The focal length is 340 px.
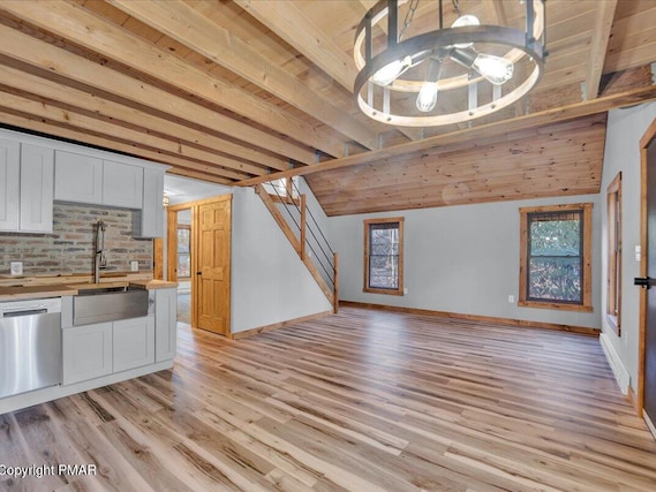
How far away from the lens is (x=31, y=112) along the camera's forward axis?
256cm

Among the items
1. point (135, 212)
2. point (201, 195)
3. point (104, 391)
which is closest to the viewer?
point (104, 391)

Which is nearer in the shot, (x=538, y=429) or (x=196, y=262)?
(x=538, y=429)

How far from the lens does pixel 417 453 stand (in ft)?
7.23

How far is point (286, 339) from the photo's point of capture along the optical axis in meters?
4.94

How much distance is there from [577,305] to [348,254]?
439cm

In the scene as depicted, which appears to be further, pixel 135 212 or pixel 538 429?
pixel 135 212

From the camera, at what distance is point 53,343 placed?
113 inches

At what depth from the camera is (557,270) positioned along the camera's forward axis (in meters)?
5.73

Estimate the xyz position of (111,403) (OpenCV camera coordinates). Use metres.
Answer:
(-1.85, 1.35, 2.82)

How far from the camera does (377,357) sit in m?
4.10

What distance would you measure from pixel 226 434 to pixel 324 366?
5.10 ft

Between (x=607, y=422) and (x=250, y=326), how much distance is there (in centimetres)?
419

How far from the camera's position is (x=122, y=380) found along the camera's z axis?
3.31 meters

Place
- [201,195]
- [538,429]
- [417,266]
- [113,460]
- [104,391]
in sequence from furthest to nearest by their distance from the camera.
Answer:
[417,266] > [201,195] > [104,391] > [538,429] > [113,460]

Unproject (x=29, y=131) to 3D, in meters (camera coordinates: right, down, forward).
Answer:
(-2.86, -1.09, 3.14)

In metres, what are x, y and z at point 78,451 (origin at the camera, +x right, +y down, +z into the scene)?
(-1.63, 1.34, 2.16)

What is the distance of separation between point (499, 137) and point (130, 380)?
531 centimetres

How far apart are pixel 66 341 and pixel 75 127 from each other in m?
1.93

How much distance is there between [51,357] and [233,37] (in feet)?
9.80

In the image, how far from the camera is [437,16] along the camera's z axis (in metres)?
1.93

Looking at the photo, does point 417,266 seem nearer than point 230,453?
No

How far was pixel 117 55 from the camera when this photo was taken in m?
1.97
